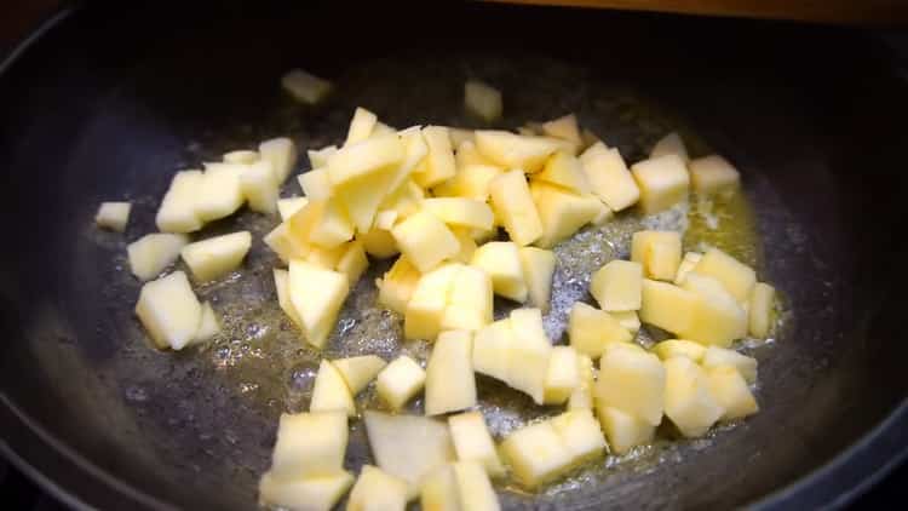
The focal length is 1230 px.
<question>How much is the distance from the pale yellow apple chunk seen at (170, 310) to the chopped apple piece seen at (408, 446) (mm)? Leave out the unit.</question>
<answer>77</answer>
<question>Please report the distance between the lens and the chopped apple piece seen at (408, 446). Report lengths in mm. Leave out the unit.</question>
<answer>310</answer>
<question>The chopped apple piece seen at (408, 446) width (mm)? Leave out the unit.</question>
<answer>16</answer>
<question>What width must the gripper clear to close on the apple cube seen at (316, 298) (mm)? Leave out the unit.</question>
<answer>16</answer>
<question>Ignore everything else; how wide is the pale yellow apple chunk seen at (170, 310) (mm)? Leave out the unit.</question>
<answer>18</answer>
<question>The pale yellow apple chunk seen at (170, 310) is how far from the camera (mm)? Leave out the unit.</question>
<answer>333</answer>
